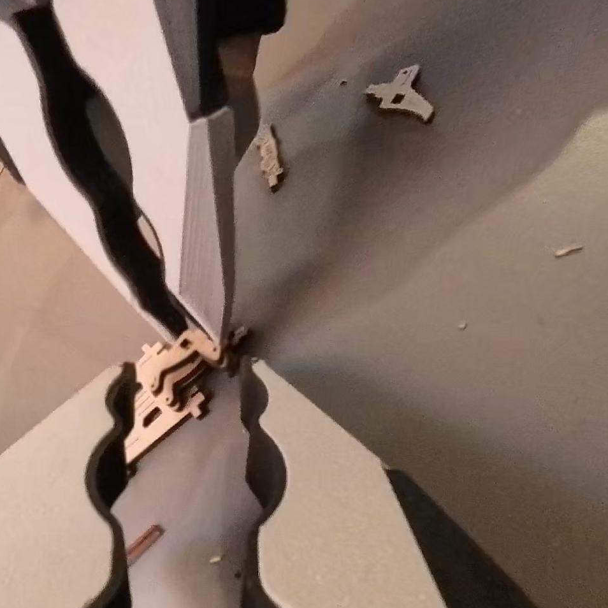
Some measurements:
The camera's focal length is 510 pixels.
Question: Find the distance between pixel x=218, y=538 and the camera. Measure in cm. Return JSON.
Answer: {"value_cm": 15}

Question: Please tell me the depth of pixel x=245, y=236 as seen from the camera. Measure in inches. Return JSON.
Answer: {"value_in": 8}

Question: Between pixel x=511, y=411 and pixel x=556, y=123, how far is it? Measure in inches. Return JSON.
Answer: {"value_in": 3}

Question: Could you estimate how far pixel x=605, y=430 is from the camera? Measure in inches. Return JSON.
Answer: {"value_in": 6}

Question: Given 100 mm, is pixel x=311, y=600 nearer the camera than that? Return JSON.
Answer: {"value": true}

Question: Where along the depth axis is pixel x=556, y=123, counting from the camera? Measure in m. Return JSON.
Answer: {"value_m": 0.19}

